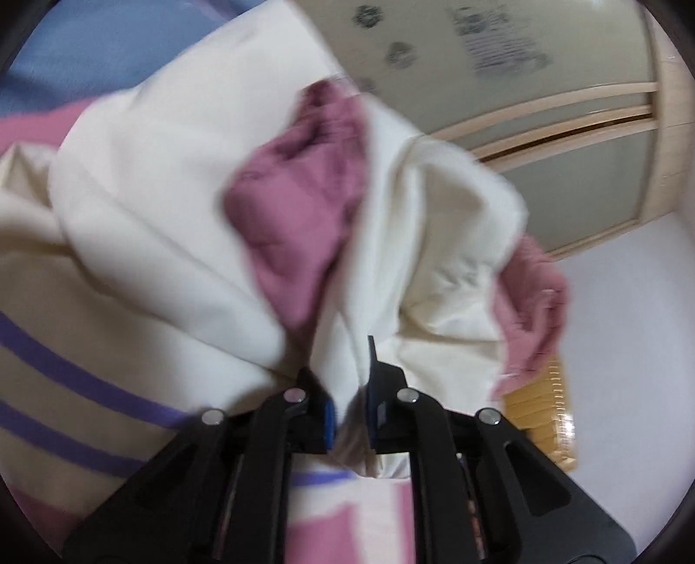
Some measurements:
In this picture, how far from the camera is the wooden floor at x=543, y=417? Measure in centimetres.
About 97 cm.
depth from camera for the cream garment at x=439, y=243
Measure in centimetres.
14 cm, roughly.
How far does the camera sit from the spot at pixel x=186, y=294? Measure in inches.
Estimated at 3 in.
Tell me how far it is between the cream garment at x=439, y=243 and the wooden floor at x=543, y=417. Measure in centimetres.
Just about 149 cm.
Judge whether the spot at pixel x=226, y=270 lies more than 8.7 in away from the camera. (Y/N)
N.
